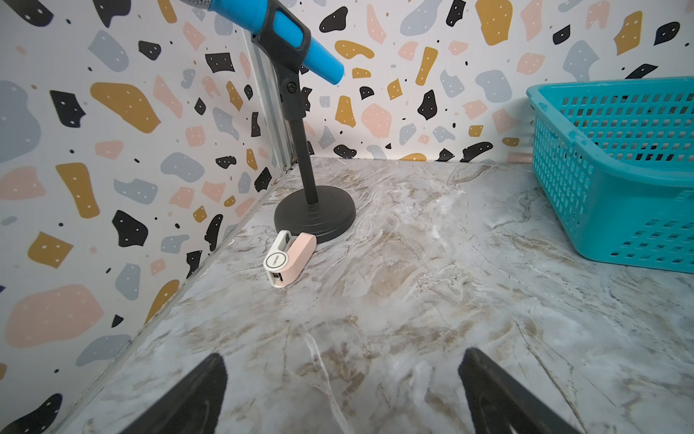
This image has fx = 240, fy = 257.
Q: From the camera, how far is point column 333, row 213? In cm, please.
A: Close to 32 cm.
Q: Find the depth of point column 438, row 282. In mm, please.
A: Its depth is about 244 mm.
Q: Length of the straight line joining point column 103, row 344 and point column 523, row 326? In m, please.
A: Close to 0.41 m.
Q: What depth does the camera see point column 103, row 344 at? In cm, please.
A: It's roughly 26 cm from the lens.
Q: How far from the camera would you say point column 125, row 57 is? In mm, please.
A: 259 mm.
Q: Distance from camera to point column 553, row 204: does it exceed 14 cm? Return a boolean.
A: True
